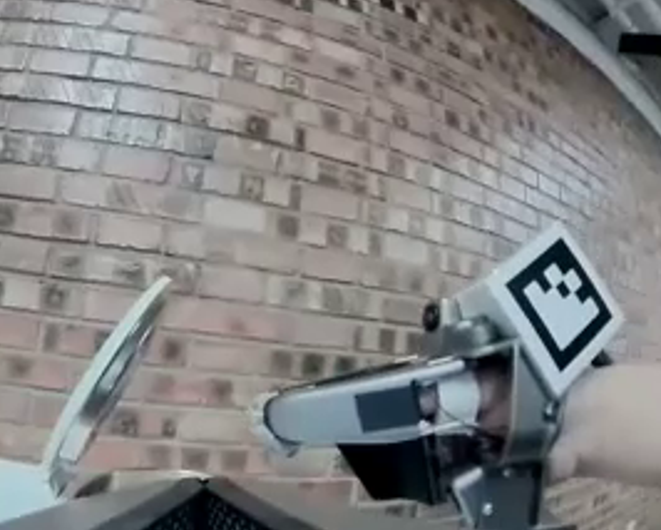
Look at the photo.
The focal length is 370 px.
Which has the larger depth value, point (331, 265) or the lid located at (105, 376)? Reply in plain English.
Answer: That's point (331, 265).
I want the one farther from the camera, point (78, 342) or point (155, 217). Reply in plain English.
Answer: Point (155, 217) is deeper.
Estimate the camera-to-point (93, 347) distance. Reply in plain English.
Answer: I'd say 48.7 cm.
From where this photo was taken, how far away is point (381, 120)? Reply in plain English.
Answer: I'd estimate 83.4 cm.
